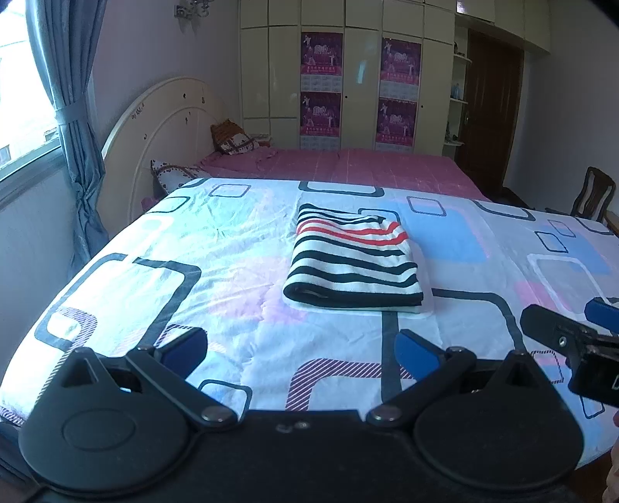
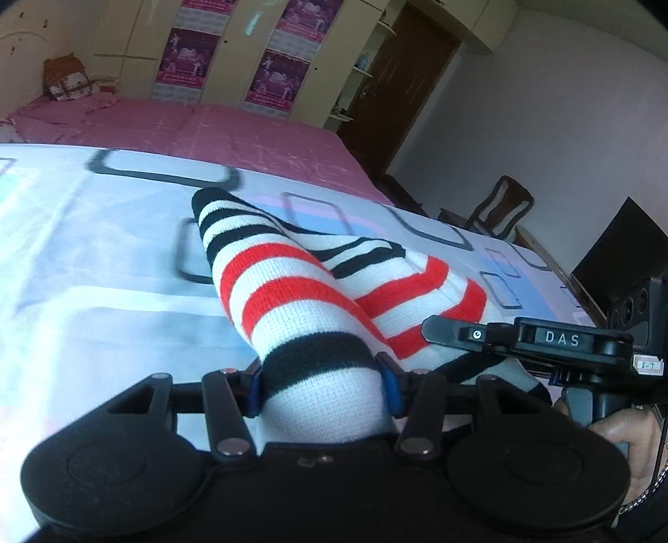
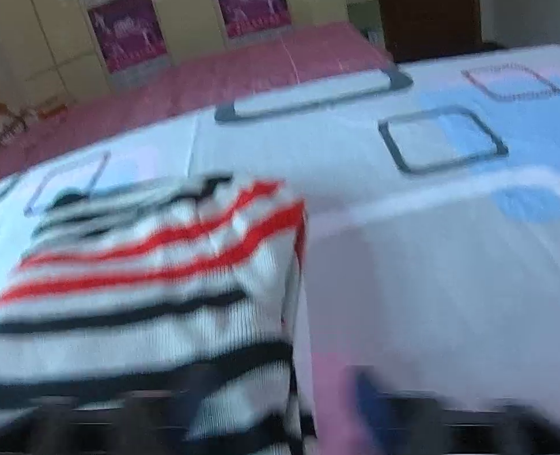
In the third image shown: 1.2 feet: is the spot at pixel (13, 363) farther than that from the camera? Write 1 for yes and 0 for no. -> 0
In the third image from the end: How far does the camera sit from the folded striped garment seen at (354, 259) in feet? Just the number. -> 1.5
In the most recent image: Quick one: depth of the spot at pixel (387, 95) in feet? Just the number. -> 1.6
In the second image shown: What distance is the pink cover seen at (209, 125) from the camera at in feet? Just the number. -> 4.1
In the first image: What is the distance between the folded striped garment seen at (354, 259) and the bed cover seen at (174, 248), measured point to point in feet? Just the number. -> 1.2
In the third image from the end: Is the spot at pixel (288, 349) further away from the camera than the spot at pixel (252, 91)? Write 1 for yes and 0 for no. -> 0
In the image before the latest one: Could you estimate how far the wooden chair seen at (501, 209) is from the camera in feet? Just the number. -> 7.5
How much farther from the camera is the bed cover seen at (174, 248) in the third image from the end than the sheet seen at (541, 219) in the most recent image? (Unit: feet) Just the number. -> 0.9
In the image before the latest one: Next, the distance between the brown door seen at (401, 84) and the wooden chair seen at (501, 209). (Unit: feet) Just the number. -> 5.6
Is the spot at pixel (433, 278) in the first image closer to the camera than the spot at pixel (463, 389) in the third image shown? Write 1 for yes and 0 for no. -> 0
